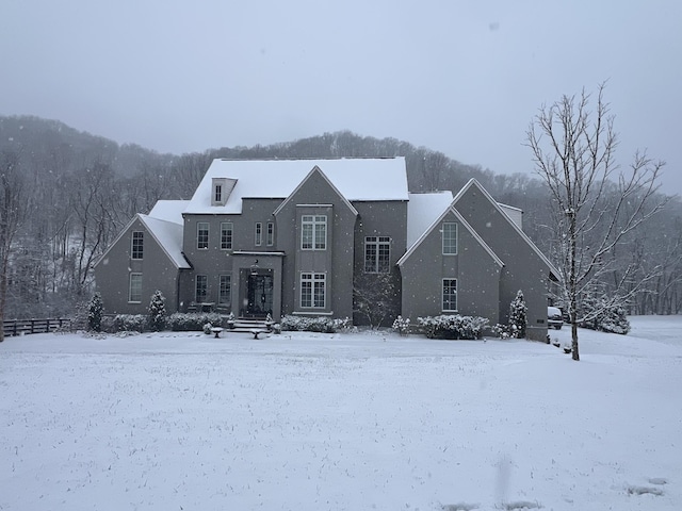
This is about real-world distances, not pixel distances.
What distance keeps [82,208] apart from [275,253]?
37.1m

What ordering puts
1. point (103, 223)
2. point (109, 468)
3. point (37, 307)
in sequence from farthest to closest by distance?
point (103, 223) > point (37, 307) > point (109, 468)

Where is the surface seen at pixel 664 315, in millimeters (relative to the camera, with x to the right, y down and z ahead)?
(38900, 7242, 67625)

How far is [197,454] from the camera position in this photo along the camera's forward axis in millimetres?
8539

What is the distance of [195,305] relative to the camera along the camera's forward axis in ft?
105

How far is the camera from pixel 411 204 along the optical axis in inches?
1324

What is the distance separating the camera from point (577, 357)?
17609mm

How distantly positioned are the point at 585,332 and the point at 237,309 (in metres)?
21.2

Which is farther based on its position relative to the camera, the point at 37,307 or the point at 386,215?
the point at 37,307

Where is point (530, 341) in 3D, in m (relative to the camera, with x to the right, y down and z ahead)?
(9.15, 4.15, 27.19)

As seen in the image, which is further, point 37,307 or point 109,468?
point 37,307

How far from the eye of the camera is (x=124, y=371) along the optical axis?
15.7 m

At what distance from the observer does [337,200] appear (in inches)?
1203

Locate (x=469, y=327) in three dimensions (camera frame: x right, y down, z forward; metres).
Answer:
(6.16, 3.45, 26.97)

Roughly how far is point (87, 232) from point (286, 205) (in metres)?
40.0

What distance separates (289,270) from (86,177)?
4720 centimetres

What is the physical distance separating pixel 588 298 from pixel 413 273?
48.8 ft

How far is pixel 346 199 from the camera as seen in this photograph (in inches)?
1211

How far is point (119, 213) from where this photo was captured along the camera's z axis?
2243 inches

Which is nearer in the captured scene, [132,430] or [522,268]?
[132,430]

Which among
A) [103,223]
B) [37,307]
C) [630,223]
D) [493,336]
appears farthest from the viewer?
[103,223]

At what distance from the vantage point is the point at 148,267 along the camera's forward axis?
31.7 meters

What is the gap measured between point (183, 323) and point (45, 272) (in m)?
25.0
